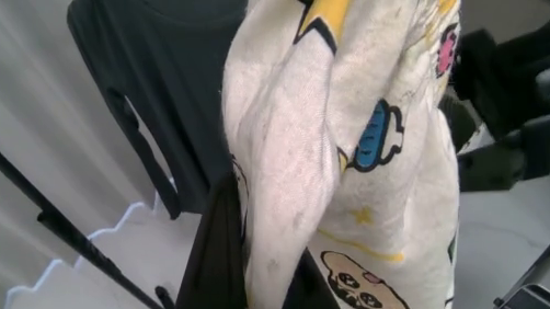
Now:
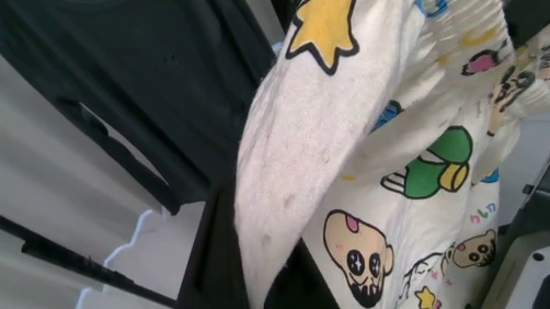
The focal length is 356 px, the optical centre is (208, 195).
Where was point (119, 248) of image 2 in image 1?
[102, 230]
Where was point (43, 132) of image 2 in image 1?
[68, 102]
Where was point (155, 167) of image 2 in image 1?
[171, 171]
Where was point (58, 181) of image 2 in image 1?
[67, 151]
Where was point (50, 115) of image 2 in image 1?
[80, 89]
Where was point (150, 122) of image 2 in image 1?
[184, 133]
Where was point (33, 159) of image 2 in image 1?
[50, 124]
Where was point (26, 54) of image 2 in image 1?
[97, 41]
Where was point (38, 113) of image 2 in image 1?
[70, 84]
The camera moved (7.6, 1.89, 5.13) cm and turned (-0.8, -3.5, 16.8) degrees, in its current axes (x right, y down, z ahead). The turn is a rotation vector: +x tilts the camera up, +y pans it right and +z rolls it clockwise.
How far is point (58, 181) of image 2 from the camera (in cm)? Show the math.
Same point in image 1: (67, 151)
Lens distortion: small
Without the rotation = (67, 151) rotated by (0.8, 3.5, -16.8) degrees = (84, 186)
Shift in x = 84 − 58 = 26 px
Pixels from centre = 84 − 208 = -124 px
Depth = (focal length × move right − pixels from centre × move ahead) / shift = (356 × 7.6 − (-124) × 5.13) / 26 = (2705.6 − (-636.12)) / 26 = 3341.72 / 26 = 128.5 cm
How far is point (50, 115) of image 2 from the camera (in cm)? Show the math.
Same point in image 1: (80, 89)
Lens distortion: small
Without the rotation = (80, 89) rotated by (0.8, 3.5, -16.8) degrees = (78, 124)
Shift in x = 78 − 50 = 28 px
Pixels from centre = 78 − 208 = -130 px
Depth = (focal length × move right − pixels from centre × move ahead) / shift = (356 × 7.6 − (-130) × 5.13) / 28 = (2705.6 − (-666.9)) / 28 = 3372.5 / 28 = 120.4 cm
